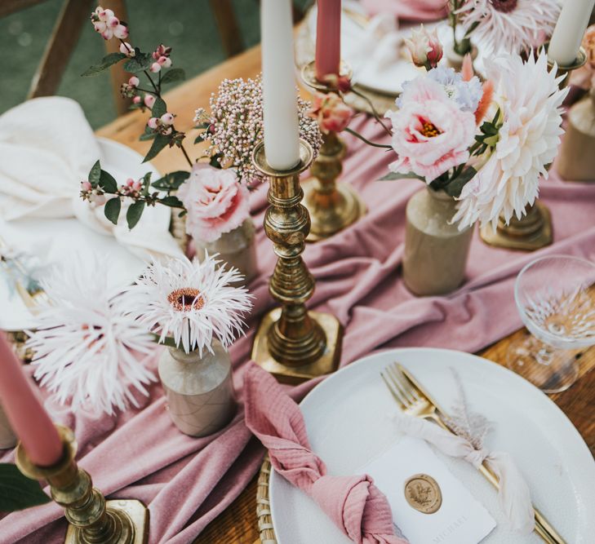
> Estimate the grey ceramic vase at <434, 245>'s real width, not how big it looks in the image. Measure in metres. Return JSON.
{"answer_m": 0.061}
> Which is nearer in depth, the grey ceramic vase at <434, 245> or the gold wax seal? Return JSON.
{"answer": "gold wax seal"}
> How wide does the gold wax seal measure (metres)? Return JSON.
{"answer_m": 0.028}
